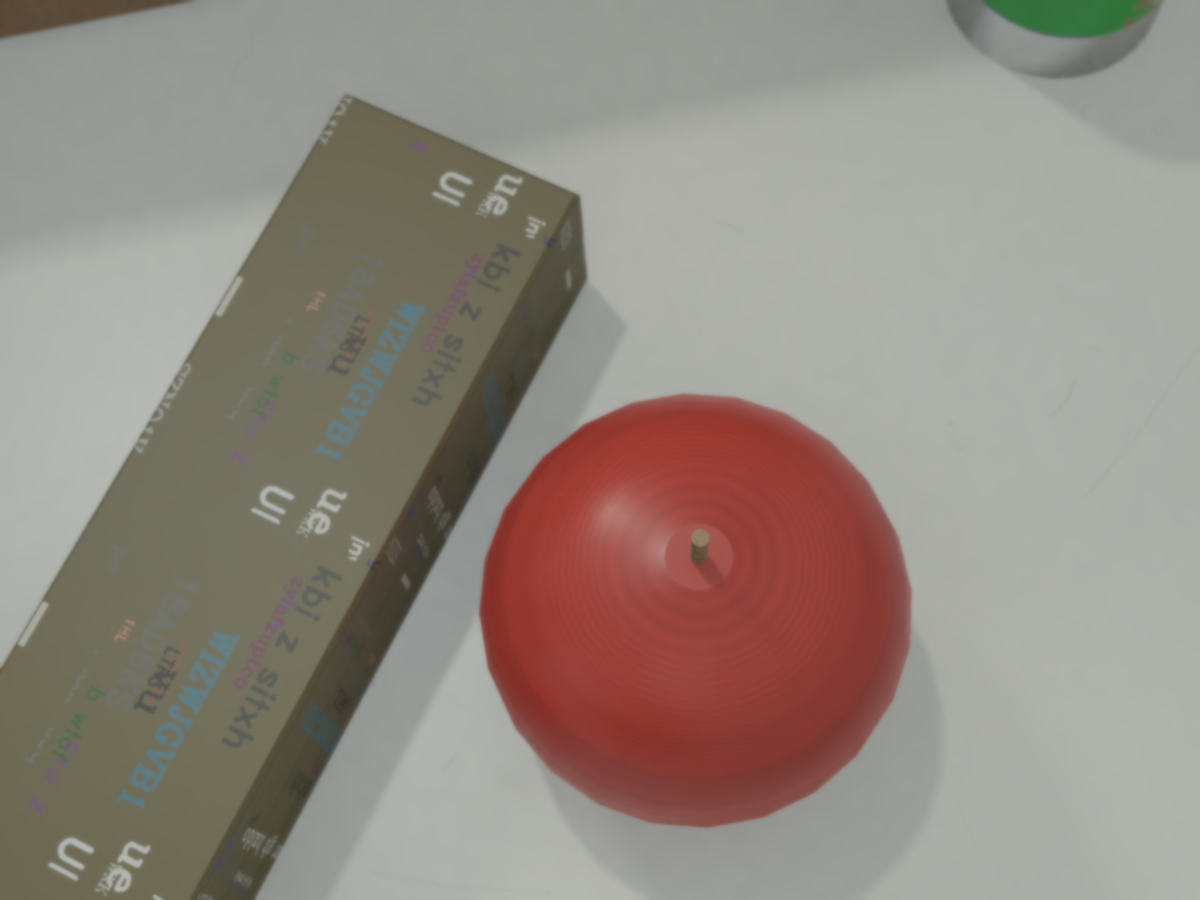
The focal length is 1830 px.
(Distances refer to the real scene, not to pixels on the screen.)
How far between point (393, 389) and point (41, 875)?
0.306 ft

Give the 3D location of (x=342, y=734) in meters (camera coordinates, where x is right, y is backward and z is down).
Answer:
(-0.045, -0.319, 0.050)

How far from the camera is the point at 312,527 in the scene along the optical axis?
0.29 metres

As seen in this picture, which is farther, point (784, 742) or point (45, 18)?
point (45, 18)

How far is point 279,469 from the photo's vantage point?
298mm

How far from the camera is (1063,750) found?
31.6 cm

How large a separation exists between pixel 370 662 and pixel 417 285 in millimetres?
65

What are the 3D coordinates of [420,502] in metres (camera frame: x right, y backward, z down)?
(-0.030, -0.301, 0.009)

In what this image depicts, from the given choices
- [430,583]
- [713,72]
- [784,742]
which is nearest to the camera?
[784,742]

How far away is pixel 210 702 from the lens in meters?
0.29

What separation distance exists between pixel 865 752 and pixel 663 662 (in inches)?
2.76

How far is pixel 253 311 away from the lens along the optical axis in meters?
0.31

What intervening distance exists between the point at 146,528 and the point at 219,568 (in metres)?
0.01

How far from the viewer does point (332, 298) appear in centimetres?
30.7

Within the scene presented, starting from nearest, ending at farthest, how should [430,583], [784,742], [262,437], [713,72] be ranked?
[784,742] < [262,437] < [430,583] < [713,72]

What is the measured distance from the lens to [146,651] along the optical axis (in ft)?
0.95

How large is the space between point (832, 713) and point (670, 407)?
5.3 cm

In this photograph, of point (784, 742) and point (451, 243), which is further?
point (451, 243)

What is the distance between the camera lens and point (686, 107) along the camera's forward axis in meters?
0.36

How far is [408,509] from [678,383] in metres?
0.07

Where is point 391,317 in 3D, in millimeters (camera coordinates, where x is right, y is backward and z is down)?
(-35, -306, -22)

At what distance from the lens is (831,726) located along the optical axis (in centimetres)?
27.0
